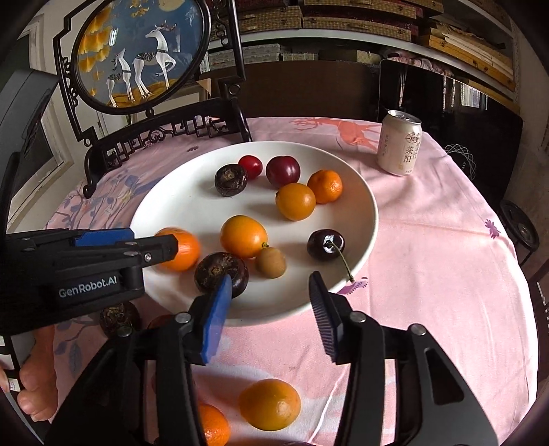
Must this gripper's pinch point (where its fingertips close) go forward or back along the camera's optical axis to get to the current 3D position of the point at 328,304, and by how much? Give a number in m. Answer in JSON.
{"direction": "back", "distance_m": 0.043}

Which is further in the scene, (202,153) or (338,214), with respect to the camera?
(202,153)

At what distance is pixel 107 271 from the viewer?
6.1 centimetres

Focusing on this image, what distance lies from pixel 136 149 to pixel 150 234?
0.296 metres

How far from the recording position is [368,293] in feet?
0.510

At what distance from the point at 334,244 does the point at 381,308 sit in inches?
2.66

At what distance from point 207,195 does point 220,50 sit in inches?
43.11

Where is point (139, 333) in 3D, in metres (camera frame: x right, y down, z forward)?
(-0.056, 0.046, 0.068)

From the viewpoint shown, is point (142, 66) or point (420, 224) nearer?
point (420, 224)

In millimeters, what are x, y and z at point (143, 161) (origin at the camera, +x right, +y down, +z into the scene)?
(-277, -135, 384)

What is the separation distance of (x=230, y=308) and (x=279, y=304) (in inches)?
1.43

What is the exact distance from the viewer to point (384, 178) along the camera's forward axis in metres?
0.269

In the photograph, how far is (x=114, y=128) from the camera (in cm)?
101.3

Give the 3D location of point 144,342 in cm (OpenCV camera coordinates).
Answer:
(-5.1, 4.8, 6.4)

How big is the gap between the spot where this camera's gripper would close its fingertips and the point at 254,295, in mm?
37

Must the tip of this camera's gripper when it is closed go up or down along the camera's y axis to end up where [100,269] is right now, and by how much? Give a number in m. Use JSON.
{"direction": "up", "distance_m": 0.020}

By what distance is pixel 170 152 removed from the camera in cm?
40.2

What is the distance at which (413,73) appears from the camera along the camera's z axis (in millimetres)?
587

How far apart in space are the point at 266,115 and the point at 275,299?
3.408ft

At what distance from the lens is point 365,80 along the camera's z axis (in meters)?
0.734

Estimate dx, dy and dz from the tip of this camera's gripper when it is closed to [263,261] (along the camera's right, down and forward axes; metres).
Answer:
(-0.008, -0.007, 0.033)

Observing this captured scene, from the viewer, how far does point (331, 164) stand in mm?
248

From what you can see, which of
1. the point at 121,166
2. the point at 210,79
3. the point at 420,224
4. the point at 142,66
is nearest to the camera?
the point at 420,224

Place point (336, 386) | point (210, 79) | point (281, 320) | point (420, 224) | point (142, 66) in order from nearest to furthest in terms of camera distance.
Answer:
point (336, 386) < point (281, 320) < point (420, 224) < point (142, 66) < point (210, 79)

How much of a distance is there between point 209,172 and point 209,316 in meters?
0.240

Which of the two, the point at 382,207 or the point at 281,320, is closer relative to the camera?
the point at 281,320

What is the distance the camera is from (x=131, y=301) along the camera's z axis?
0.161 m
